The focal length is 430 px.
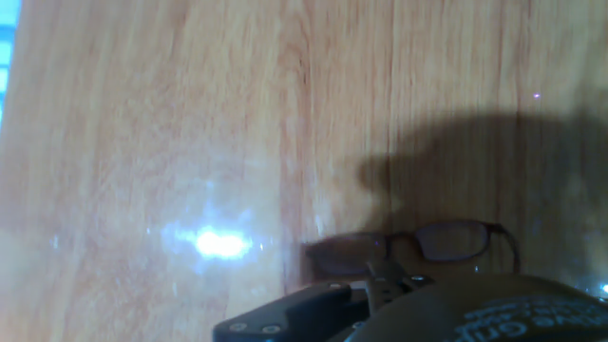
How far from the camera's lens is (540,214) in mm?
308

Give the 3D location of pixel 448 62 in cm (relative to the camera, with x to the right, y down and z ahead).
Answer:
(10.0, -8.0, 31.1)

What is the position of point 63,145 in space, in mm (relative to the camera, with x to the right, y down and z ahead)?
(-166, -18, 291)

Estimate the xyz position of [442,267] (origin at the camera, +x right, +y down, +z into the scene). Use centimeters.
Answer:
(9.2, 6.6, 30.1)

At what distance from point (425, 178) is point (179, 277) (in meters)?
0.183

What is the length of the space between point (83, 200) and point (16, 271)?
0.205 ft

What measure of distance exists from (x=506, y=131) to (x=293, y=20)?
17.3 centimetres

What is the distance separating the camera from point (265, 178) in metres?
0.298

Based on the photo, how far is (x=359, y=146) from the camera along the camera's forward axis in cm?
30.3

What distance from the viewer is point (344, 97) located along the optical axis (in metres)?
0.305

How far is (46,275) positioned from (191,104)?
0.148 metres

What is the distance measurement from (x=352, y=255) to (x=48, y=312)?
205mm

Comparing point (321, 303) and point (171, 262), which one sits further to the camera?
point (171, 262)

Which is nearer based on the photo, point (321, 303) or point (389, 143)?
point (321, 303)

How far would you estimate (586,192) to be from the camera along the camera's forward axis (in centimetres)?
31.1

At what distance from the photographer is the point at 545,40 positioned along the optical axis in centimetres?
31.6

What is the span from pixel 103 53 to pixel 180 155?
0.088 m

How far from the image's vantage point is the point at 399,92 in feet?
1.008

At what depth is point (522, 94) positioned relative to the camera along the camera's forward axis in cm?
31.3

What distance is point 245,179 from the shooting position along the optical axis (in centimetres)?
29.7
